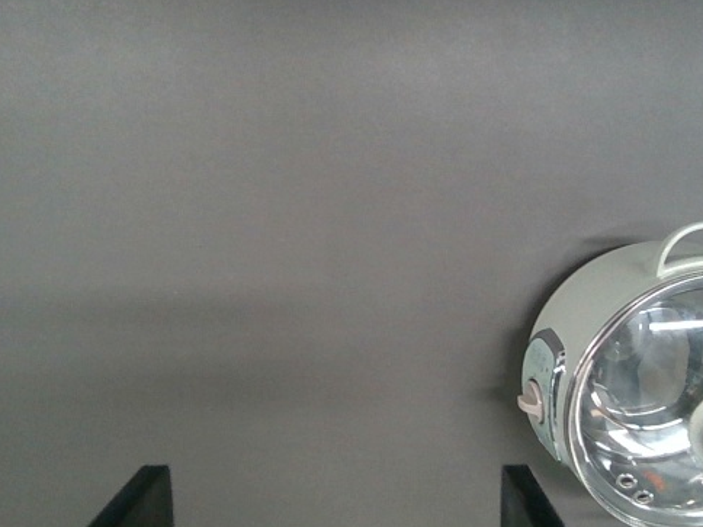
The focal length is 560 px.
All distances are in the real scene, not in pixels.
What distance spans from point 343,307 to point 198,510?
292 mm

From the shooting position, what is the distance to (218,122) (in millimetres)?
541

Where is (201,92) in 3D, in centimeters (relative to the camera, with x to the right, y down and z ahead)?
(-14.1, -16.1, 53.6)

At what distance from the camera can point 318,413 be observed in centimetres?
59.9

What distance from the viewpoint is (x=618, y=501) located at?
454 mm

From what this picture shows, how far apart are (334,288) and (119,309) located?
223 mm

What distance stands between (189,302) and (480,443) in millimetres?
344

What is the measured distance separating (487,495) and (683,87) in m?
0.463

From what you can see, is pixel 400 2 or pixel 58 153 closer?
pixel 400 2

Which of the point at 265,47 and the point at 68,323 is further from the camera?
the point at 68,323

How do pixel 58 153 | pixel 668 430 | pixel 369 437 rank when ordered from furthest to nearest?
pixel 369 437 > pixel 58 153 > pixel 668 430

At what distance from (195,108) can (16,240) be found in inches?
8.97

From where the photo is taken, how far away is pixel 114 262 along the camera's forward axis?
571 mm

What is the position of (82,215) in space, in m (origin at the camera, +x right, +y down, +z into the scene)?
(-0.267, -0.047, 0.562)

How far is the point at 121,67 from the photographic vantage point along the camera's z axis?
0.533m

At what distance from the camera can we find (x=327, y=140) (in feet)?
1.777

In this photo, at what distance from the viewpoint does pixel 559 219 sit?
552mm

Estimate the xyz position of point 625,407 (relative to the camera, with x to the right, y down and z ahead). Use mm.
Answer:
(272, 143, 545)

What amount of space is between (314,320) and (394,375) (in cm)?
10.3

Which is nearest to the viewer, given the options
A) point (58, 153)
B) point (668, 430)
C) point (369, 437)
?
point (668, 430)

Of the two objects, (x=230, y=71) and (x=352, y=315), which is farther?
(x=352, y=315)

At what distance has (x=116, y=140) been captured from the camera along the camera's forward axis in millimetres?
547

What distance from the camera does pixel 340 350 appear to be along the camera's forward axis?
584 mm
